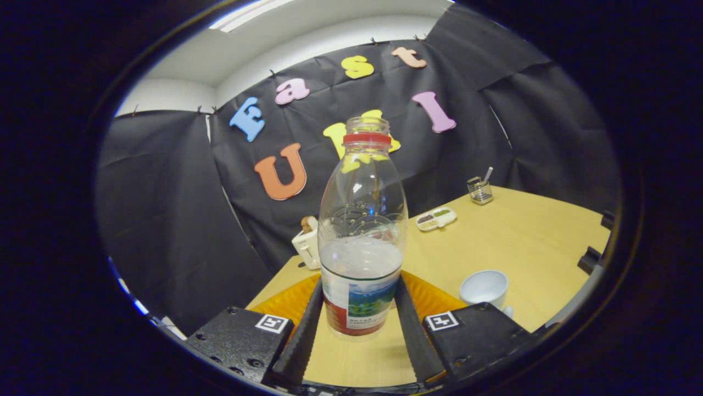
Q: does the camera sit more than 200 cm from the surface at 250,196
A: No.
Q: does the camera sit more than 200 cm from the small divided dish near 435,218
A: No.
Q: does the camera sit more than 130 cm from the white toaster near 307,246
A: No.
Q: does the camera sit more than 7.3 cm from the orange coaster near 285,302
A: Yes.
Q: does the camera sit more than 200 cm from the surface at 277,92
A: No.
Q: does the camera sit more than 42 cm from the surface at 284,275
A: Yes.
